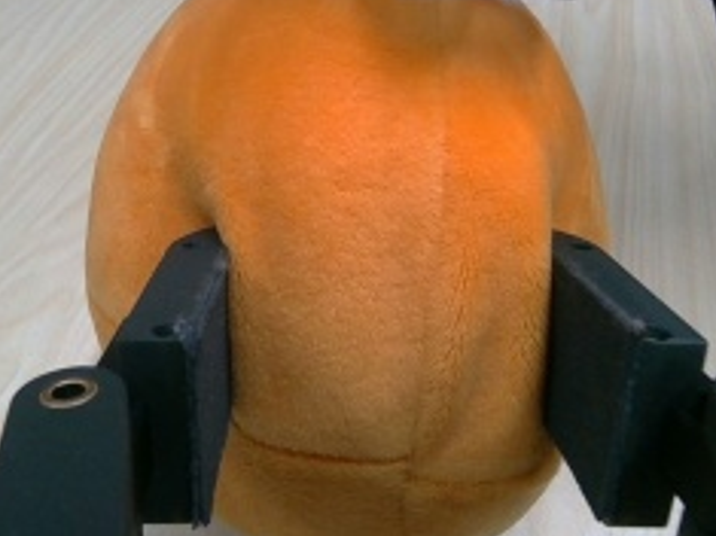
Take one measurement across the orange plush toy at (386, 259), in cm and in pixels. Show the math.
Actual span ≈ 7.5 cm
Opposite edges: (92, 194), (547, 295)
Apparent span = √((547 - 92)² + (295 - 194)²) = 466 px
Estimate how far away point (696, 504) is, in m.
0.070
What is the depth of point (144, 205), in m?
0.102
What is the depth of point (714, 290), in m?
0.218
